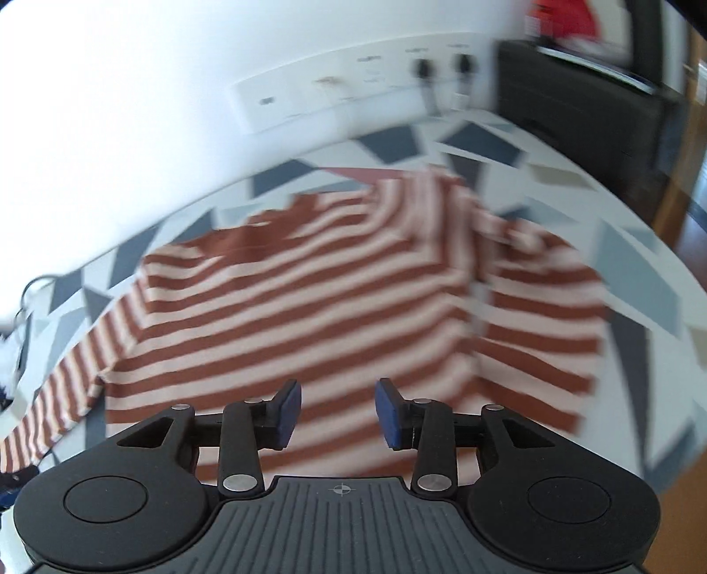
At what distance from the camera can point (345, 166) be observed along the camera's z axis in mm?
446

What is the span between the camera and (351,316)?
0.946ft

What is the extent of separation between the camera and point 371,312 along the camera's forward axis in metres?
0.286

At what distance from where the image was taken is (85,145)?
14.22 inches

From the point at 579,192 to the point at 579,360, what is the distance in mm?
247

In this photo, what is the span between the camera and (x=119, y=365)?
307mm

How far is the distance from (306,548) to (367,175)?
17.29 inches

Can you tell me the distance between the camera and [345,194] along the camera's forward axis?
0.393m

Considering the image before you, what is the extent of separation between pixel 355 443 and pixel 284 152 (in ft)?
1.493

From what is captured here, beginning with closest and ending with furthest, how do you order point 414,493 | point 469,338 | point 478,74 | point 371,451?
point 414,493 < point 371,451 < point 469,338 < point 478,74

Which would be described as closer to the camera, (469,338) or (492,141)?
(469,338)

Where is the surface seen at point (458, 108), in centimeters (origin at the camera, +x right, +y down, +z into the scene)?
(22.2, -36.5, 49.8)

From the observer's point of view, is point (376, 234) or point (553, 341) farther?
point (376, 234)

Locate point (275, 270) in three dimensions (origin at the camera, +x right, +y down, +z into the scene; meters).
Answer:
(-0.065, -0.039, 0.344)

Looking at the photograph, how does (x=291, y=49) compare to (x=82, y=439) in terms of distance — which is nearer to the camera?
(x=82, y=439)

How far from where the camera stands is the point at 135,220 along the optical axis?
19.21 inches

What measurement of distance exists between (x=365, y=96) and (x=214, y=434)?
53.4cm

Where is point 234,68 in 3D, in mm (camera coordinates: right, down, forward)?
(-149, -346, 369)

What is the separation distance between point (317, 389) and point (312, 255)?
0.482 feet

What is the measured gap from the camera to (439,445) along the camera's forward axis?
69 mm

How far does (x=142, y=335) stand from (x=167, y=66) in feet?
1.238

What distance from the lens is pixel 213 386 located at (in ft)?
0.912

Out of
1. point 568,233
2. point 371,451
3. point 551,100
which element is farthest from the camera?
point 551,100
